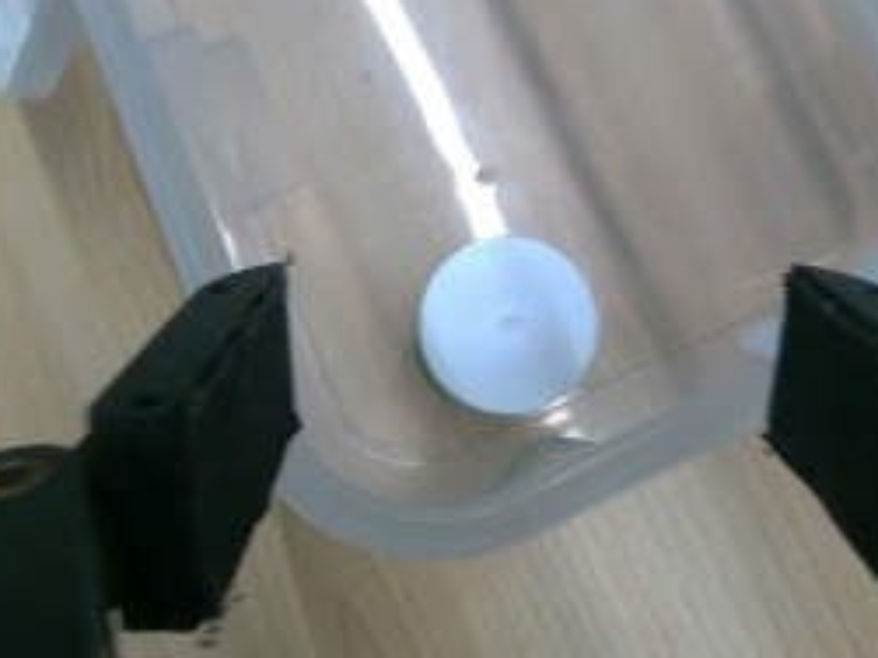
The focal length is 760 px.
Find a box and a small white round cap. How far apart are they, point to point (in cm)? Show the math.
Box: pixel (166, 176), depth ≈ 12.6 cm
Small white round cap: pixel (508, 323), depth ≈ 20.0 cm
Offset in the image plane ≈ 6.8 cm
Depth offset = 20.0 - 12.6 = 7.4 cm
Straight-line distance = √(offset in the image plane² + depth offset²) = √(6.8² + 7.4²) = 10.0 cm
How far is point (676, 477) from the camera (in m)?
0.22
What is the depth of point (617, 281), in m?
0.23
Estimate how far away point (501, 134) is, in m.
0.24
